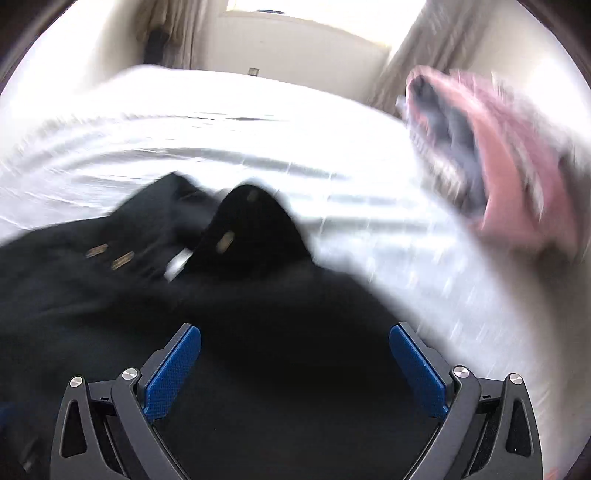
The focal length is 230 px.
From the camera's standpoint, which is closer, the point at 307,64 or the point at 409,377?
the point at 409,377

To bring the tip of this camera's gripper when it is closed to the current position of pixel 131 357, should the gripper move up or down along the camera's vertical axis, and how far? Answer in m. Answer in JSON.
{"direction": "down", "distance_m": 0.041}

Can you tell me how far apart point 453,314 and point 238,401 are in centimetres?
30.8

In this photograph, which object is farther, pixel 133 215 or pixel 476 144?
pixel 476 144

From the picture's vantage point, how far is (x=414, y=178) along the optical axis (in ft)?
1.626

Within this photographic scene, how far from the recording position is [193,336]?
0.103m

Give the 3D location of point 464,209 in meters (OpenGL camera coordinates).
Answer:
(0.441, 0.131, -0.473)

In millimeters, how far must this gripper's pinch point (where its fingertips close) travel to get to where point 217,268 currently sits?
95

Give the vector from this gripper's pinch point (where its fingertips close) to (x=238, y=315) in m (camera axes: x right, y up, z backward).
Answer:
(-0.047, -0.008, -0.044)

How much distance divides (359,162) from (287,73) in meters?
1.811

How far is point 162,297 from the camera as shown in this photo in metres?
0.164

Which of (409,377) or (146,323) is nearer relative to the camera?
(409,377)

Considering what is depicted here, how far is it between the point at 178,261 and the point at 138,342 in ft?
0.266

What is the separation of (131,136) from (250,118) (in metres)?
0.269

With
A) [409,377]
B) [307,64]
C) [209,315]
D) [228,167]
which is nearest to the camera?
[409,377]

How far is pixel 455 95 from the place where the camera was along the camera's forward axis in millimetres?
429

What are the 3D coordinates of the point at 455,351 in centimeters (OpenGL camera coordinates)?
(21.8, -12.7, -23.8)

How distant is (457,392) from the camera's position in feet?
0.176

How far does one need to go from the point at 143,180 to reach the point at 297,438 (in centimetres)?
35.1

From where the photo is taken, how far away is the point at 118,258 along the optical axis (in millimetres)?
165

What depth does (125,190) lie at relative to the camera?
0.237 m

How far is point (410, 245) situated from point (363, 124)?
0.527m

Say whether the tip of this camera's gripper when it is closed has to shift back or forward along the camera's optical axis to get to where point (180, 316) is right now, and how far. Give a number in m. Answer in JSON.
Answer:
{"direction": "forward", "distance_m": 0.033}

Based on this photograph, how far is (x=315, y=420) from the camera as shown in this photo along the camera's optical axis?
14.2cm

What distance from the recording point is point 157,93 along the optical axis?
0.463 meters

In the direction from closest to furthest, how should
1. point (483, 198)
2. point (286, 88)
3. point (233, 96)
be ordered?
point (483, 198), point (233, 96), point (286, 88)

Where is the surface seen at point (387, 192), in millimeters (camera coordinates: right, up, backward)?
(177, 130, -408)
